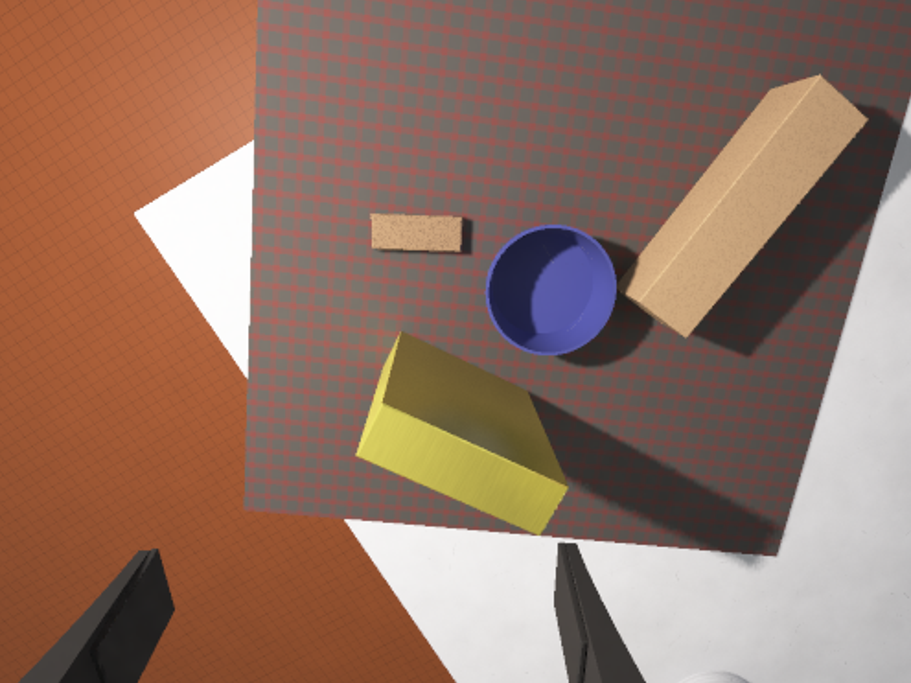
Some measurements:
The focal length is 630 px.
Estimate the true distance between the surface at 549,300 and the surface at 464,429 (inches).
6
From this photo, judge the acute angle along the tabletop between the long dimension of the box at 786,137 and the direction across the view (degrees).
54
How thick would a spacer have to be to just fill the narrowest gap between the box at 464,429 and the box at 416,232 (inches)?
2
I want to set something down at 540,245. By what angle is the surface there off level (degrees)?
0
